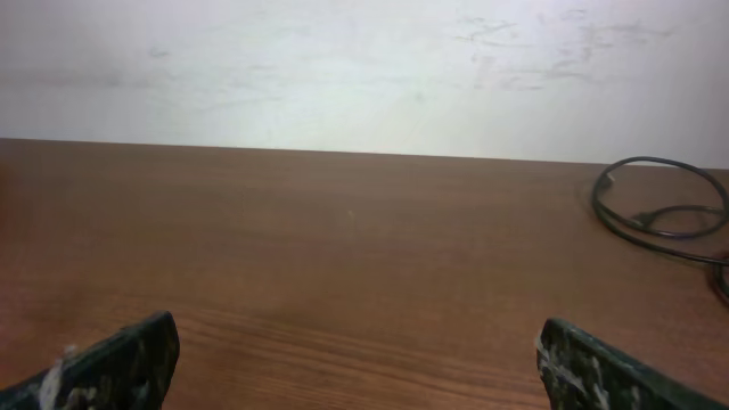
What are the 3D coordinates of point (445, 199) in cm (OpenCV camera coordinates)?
(11.2, -0.5, 49.2)

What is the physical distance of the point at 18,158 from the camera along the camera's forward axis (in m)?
0.708

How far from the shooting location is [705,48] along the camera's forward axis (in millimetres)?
465

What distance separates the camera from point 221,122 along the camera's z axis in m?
0.683

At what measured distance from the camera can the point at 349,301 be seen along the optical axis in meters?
0.341

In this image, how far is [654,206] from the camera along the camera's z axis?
452mm

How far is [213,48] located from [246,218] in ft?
1.073

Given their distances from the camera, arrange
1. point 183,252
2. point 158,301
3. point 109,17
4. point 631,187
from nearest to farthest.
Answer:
point 158,301 → point 183,252 → point 631,187 → point 109,17

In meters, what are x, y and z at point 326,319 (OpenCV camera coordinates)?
(-0.031, 0.101, 0.323)

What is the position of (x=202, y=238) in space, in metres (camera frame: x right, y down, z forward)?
(-0.191, 0.042, 0.443)

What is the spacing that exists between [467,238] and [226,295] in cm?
26.1

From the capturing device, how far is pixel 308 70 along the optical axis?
59.6 centimetres

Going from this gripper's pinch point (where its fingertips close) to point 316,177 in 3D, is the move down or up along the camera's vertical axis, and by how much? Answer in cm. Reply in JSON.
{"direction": "up", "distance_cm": 7.5}

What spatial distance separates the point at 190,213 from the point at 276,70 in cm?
27.4

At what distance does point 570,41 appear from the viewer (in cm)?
49.4

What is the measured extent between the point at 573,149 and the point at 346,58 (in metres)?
0.376

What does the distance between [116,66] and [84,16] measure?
0.089 m

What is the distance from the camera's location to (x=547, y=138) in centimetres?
56.3

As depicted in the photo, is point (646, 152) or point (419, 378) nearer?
point (419, 378)

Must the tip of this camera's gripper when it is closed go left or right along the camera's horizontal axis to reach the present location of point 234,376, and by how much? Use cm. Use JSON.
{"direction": "left", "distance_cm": 9.6}

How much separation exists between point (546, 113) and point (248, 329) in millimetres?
499

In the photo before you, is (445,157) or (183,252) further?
(445,157)

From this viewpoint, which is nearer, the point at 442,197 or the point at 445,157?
the point at 442,197

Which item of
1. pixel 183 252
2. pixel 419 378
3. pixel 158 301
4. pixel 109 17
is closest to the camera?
pixel 419 378

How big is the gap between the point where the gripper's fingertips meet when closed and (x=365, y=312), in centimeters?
24.1

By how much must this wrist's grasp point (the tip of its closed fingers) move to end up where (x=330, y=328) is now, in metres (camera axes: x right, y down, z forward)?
(-0.026, 0.072, 0.219)

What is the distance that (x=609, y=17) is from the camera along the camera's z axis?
0.472 m
